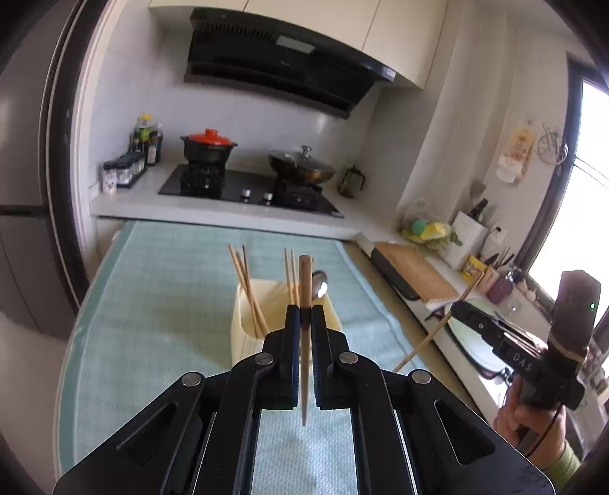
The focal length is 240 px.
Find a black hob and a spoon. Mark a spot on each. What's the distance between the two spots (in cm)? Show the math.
Black hob: at (193, 181), depth: about 84.2 cm
Spoon: at (320, 279), depth: about 44.5 cm
Gap in the image plane: about 57.8 cm
Depth gap = 84.2 - 44.5 = 39.7 cm
Distance = sqrt(gap in the image plane^2 + depth gap^2) = sqrt(57.8^2 + 39.7^2) = 70.1 cm
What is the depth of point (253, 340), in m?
0.302
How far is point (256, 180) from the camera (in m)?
1.089
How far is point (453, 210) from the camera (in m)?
0.939
